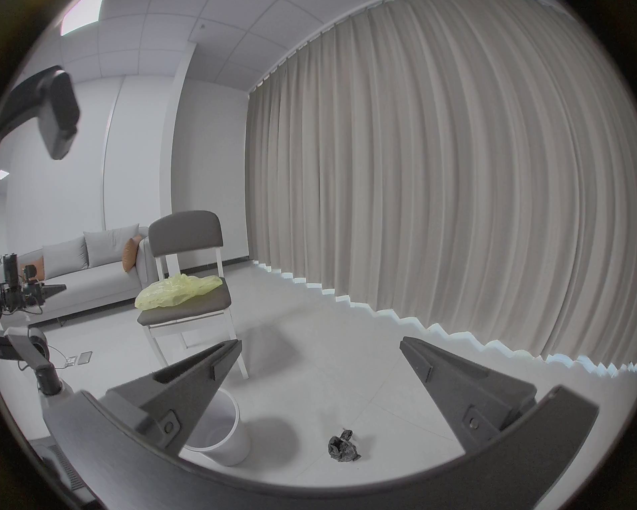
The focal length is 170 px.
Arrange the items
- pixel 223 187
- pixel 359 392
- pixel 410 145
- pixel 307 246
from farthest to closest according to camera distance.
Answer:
pixel 223 187, pixel 307 246, pixel 410 145, pixel 359 392

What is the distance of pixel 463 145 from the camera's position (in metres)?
0.698

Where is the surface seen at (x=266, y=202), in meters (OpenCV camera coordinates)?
(-0.666, -0.669, 2.122)

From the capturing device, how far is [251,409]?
1.789ft

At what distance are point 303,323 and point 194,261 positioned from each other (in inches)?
76.55

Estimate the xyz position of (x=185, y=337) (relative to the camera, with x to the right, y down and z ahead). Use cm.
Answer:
(-90.8, 56.1, 93.5)

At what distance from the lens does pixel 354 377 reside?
2.384 feet

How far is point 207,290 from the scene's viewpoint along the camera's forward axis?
0.639 metres

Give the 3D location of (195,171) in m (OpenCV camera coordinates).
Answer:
(-1.704, -1.148, 1.949)

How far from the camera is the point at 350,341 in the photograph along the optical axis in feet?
3.248

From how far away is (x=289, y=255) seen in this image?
201.3cm

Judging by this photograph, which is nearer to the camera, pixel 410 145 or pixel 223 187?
pixel 410 145

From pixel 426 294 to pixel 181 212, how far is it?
150.8cm

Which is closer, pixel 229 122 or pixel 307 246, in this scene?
pixel 307 246

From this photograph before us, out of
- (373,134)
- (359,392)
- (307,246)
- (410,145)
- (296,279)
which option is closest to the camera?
(359,392)

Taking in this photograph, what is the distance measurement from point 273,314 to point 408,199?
1.277m

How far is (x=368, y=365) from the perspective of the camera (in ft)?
2.598

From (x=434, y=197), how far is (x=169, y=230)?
4.846 feet

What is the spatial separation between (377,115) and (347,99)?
1.302 ft

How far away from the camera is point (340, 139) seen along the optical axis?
4.053ft

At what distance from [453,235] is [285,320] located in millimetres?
1252

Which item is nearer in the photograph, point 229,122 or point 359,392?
point 359,392

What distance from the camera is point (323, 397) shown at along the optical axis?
24.66 inches
